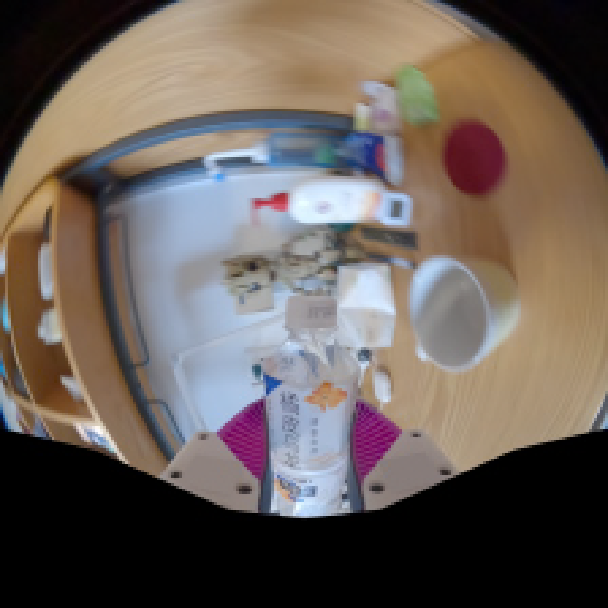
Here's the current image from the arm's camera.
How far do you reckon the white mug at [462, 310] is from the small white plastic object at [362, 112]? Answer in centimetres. 32.9
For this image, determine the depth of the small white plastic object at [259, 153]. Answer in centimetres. 31.6
